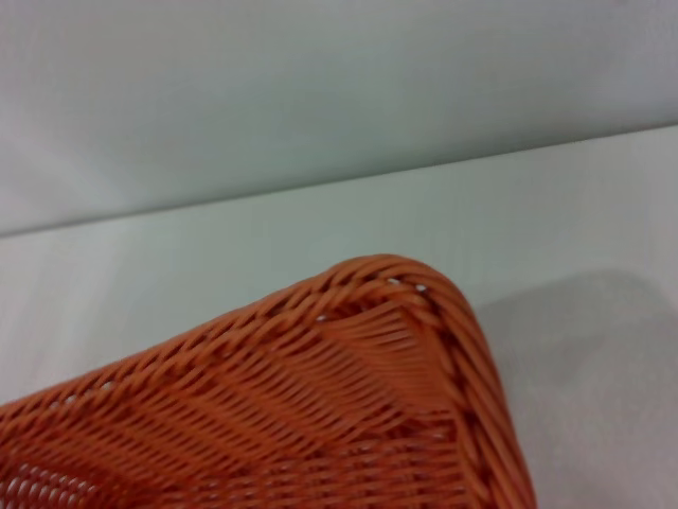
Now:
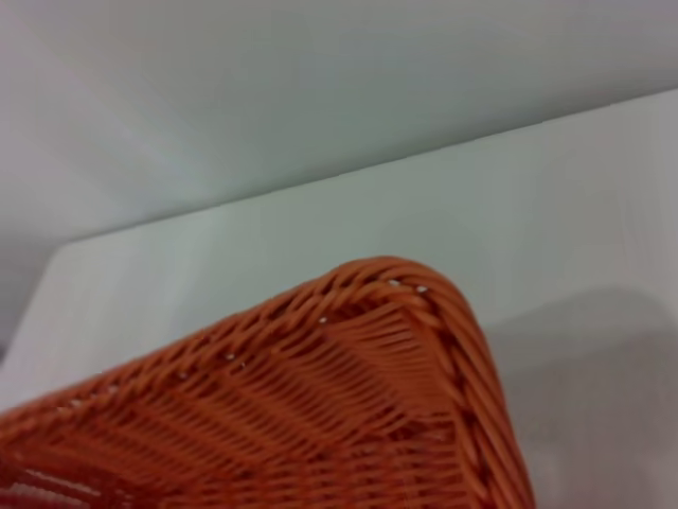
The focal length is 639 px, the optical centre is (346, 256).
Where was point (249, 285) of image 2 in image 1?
[151, 304]
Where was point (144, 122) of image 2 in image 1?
[49, 149]
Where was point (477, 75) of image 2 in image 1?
[347, 133]
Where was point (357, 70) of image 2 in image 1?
[244, 122]
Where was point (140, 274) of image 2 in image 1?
[50, 283]
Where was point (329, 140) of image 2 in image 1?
[225, 173]
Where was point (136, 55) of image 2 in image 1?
[38, 97]
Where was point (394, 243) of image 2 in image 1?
[277, 275]
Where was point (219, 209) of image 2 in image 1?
[126, 225]
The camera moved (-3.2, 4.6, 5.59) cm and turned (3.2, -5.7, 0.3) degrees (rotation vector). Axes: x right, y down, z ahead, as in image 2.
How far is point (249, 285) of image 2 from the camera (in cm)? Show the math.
In image 1: (151, 304)
Lens distortion: small
Corrected for the turn = (151, 304) rotated by (-3.2, 5.7, -0.3) degrees = (218, 339)
Shift in y = 339 - 285 = 54 px
Pixels from centre = 339 - 256 = 83 px
Depth = (focal length * move down - pixels from centre * move ahead) / shift = (639 * 4.6 - 83 * 5.59) / 54 = (2939.4 - 463.97) / 54 = 2475.43 / 54 = 45.8 cm
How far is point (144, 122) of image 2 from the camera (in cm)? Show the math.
In image 1: (49, 149)
Lens distortion: small
Corrected for the turn = (49, 149) rotated by (-3.2, 5.7, -0.3) degrees = (125, 190)
Shift in y = 190 - 122 = 68 px
Pixels from centre = 190 - 256 = -66 px
Depth = (focal length * move down - pixels from centre * move ahead) / shift = (639 * 4.6 - (-66) * 5.59) / 68 = (2939.4 - (-368.94)) / 68 = 3308.34 / 68 = 48.7 cm
